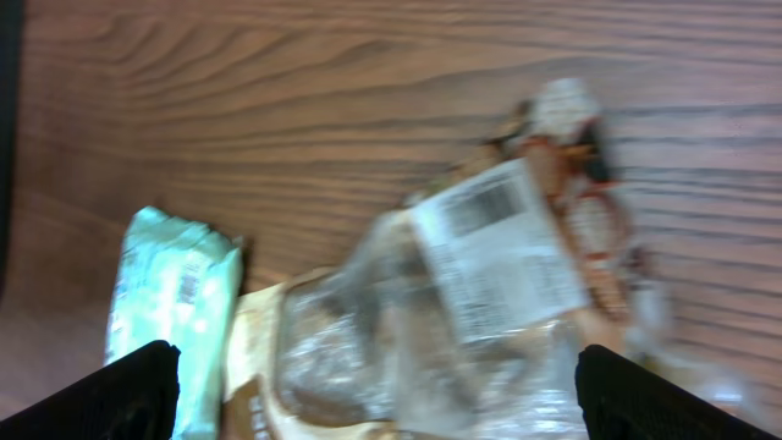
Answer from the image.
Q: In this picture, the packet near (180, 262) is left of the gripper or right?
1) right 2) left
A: 2
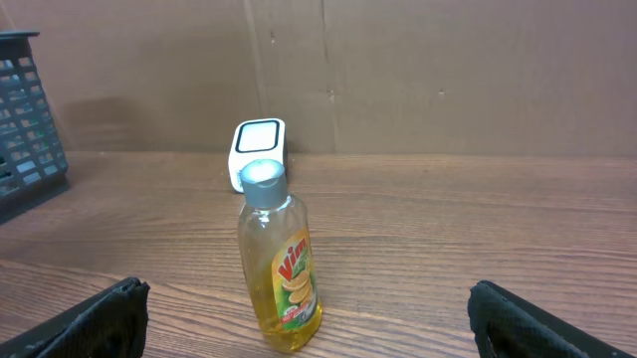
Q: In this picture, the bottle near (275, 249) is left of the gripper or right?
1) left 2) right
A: 1
